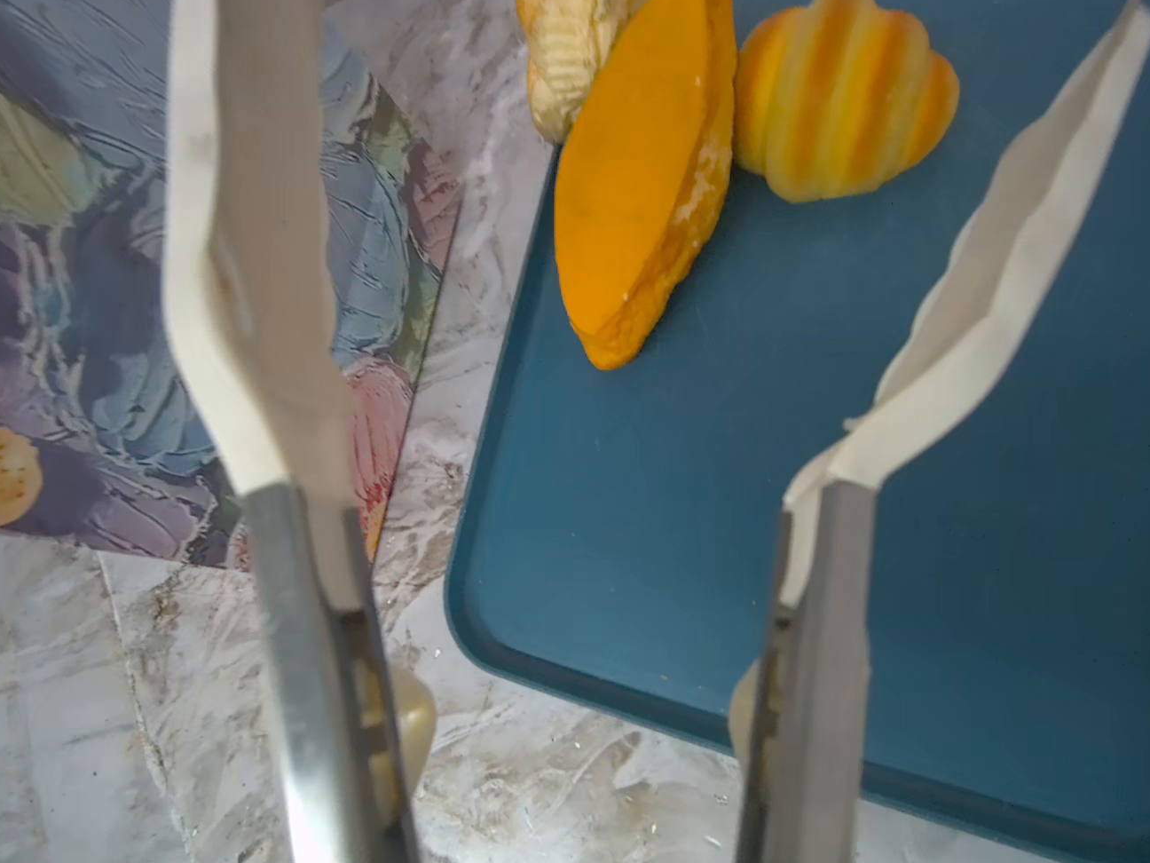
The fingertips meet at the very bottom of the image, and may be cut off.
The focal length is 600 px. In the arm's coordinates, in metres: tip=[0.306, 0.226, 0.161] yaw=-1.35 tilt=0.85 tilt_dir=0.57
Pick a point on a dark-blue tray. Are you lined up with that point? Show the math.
Dark-blue tray: at (1066, 554)
Spot straight below the gripper: (714, 756)
Gap right in the picture ≈ 0.118 m
Gap up in the picture ≈ 0.059 m
Picture right, in the arm's axes = (cos(yaw), sin(yaw)) = (cos(-1.35), sin(-1.35)) = (0.219, -0.976)
Picture up, in the arm's axes = (-sin(yaw), cos(yaw)) = (0.976, 0.219)
Move = gap right × picture right + gap up × picture up = 0.118 × (0.219, -0.976) + 0.059 × (0.976, 0.219) = (0.083, -0.102) m
Goal = tip + move = (0.306, 0.226) + (0.083, -0.102) = (0.389, 0.124) m
Distance to move = √(0.083² + (-0.102)²) = 0.132 m
Lined up (within 0.02 m)? 0.132 ≥ 0.02, so no
